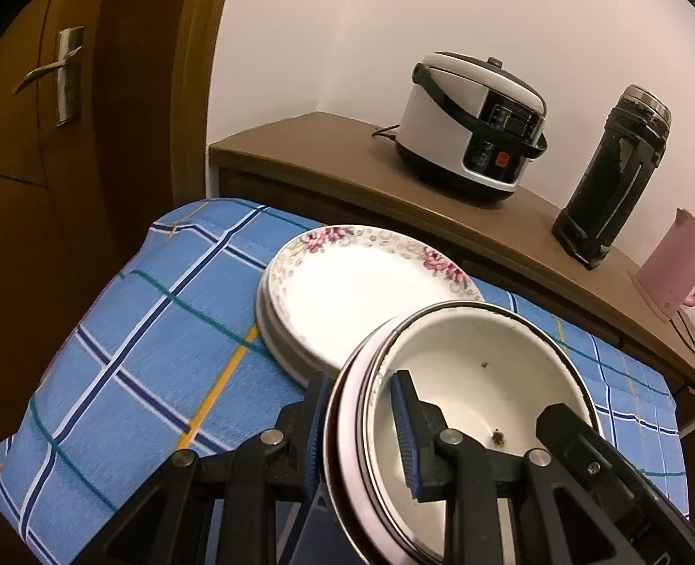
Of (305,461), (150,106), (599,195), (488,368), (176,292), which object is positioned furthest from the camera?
(599,195)

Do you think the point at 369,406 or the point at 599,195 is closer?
the point at 369,406

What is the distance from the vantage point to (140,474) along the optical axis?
0.380 feet

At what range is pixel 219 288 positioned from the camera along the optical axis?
239 mm

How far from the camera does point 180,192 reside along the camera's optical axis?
1.119ft

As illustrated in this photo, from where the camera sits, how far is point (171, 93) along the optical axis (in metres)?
0.244

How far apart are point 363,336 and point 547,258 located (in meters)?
0.293

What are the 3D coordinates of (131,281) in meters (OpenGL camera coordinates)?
(-0.192, 0.004, -0.215)

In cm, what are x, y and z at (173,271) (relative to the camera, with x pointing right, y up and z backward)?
(-15.5, 1.2, -23.5)

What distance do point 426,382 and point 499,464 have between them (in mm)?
65

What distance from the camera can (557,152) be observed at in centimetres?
53.4

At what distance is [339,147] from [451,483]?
473 mm

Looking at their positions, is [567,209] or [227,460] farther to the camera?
[567,209]

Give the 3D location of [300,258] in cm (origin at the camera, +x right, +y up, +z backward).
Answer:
(-3.9, 2.0, -24.7)

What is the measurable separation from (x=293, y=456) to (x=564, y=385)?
0.397ft

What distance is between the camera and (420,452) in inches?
2.73

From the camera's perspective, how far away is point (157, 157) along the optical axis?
0.986 ft

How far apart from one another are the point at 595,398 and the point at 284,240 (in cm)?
39.6

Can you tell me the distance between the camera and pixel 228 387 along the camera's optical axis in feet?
0.588

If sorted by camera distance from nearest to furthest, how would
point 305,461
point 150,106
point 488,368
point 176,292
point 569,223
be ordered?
point 305,461 → point 488,368 → point 176,292 → point 150,106 → point 569,223

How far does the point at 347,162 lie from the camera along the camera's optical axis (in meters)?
0.395

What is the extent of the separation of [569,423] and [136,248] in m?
0.582
